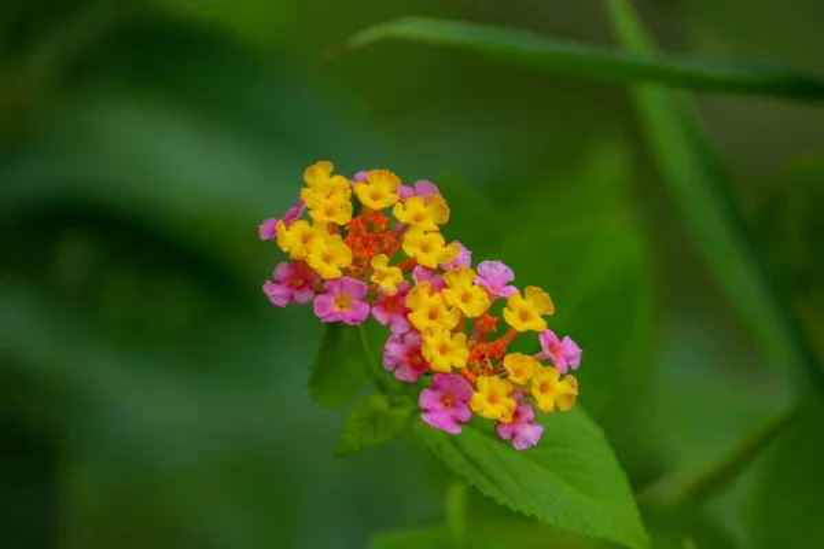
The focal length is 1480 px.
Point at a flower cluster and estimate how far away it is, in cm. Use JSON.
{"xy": [422, 299], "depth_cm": 20.4}
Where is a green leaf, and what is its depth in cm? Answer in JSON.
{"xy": [337, 367], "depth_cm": 21.7}
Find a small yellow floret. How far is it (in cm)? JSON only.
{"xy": [429, 247], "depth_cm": 20.9}
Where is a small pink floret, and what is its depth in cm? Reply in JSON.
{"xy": [447, 402], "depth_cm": 20.2}
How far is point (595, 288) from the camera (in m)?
0.263
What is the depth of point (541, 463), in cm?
21.3
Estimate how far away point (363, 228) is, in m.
0.214
